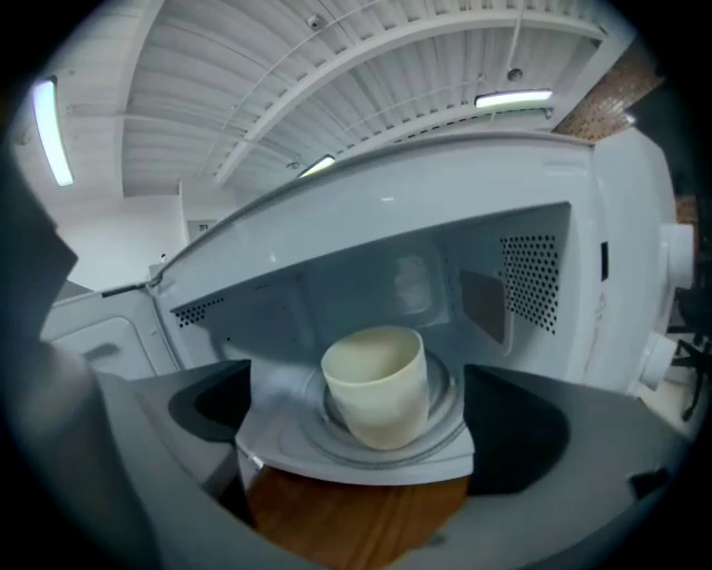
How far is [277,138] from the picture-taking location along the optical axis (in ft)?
5.926

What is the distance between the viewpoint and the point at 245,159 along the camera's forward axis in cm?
195.9

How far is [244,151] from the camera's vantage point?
5.201 ft

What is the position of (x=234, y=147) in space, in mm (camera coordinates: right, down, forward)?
(-1678, -1857, 1613)

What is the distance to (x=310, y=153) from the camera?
7.786 feet

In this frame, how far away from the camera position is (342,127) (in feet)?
6.400

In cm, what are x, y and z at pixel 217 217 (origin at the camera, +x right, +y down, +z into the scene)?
(-214.8, -100.8, 205.8)

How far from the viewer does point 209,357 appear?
15.0 centimetres

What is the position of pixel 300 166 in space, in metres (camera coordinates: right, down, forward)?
(-1.034, -2.169, 2.675)

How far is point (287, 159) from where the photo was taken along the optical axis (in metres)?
2.370

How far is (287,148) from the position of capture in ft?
6.854

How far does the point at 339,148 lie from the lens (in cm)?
245.8
